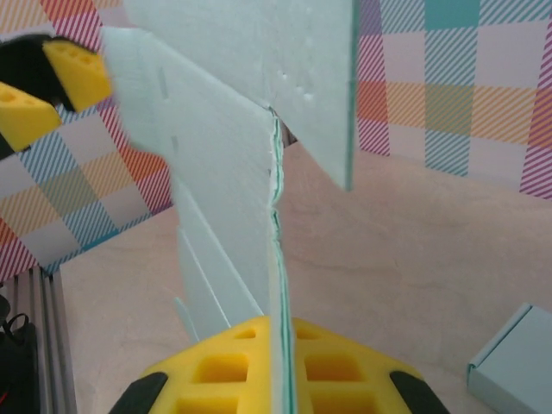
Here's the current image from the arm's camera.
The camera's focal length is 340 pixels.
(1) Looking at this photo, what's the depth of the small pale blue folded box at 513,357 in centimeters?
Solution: Around 30.6 cm
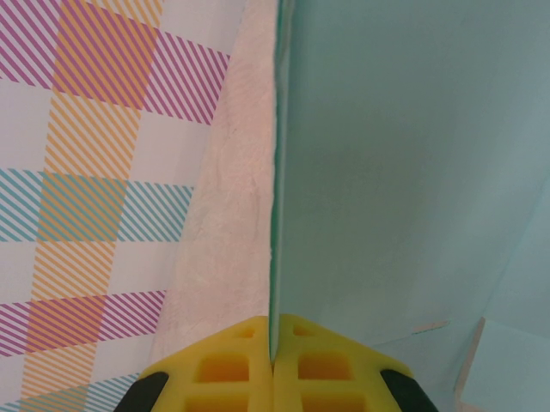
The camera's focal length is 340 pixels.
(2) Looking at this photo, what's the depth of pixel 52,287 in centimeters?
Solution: Around 42.0 cm
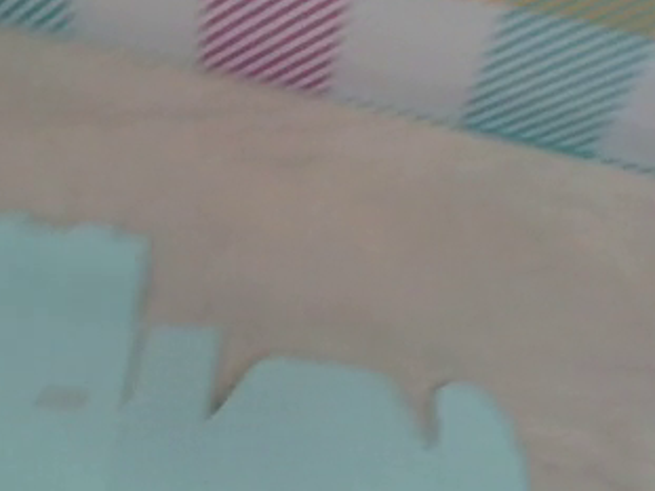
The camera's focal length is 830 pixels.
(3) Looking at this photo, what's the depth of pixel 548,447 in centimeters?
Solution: Around 39.7 cm
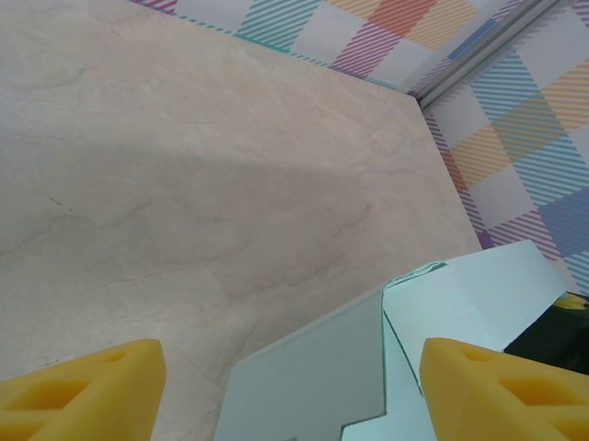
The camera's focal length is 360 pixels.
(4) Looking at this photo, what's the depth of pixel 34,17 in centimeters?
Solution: Around 32.5 cm
